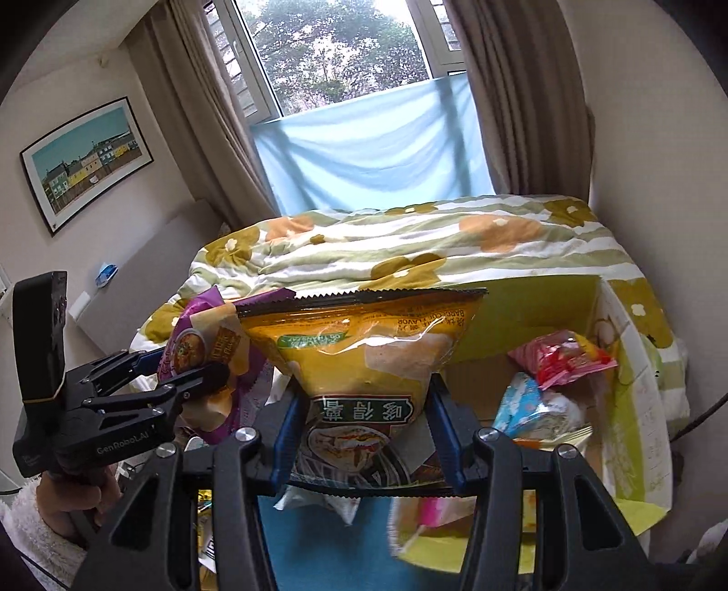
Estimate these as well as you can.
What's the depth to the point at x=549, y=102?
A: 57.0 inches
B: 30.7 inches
B: 30.7 inches

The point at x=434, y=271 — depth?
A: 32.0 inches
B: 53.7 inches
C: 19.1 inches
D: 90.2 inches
A: 32.0 inches

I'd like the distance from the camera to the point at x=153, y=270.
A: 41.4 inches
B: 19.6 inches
A: 41.4 inches

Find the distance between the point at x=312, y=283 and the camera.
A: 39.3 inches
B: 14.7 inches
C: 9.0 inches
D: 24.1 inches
A: 39.3 inches

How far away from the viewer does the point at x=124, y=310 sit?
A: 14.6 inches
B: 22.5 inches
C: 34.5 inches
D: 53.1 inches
C: 34.5 inches

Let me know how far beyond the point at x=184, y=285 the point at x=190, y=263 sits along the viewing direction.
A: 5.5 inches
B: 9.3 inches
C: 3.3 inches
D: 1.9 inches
B: 9.3 inches

